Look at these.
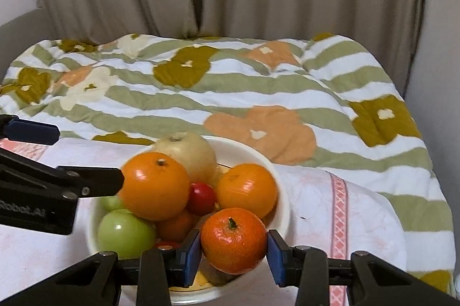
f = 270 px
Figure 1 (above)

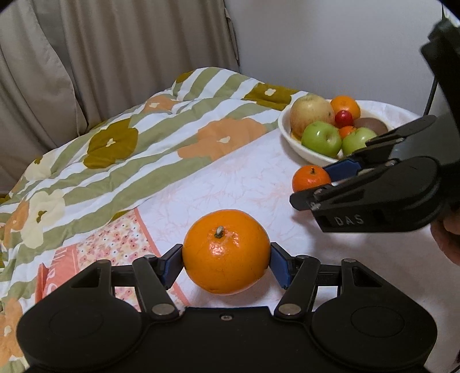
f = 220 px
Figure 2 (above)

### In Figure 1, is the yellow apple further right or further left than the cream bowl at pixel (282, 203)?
left

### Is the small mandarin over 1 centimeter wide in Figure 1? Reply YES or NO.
YES

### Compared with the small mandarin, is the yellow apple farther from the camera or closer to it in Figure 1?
farther

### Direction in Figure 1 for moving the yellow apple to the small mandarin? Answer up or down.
down

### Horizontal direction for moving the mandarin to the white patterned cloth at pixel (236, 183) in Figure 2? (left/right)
left

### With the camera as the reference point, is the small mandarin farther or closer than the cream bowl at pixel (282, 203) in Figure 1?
closer

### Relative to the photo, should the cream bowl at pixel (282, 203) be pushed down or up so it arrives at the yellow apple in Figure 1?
up

